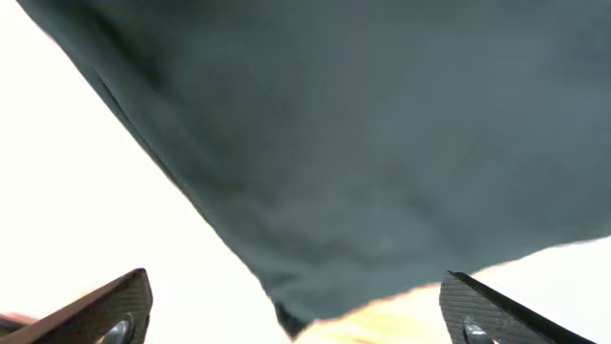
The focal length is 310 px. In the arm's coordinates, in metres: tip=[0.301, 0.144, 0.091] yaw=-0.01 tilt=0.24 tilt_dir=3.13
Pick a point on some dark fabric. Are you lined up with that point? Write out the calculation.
Dark fabric: at (376, 132)
Going straight down, the gripper lands at: (343, 160)
Gap right in the picture: about 0.018 m
Gap up in the picture: about 0.019 m
Picture right, in the arm's axes = (cos(yaw), sin(yaw)) = (cos(-0.01), sin(-0.01)) = (1.000, -0.010)
Picture up, in the arm's axes = (-sin(yaw), cos(yaw)) = (0.010, 1.000)
Move = gap right * picture right + gap up * picture up = 0.018 * (1.000, -0.010) + 0.019 * (0.010, 1.000) = (0.018, 0.019) m
New position = tip + move = (0.301, 0.144) + (0.018, 0.019) = (0.319, 0.163) m
Distance to move = sqrt(0.018^2 + 0.019^2) = 0.026 m
Lined up (within 0.02 m)? 0.026 >= 0.02, so no
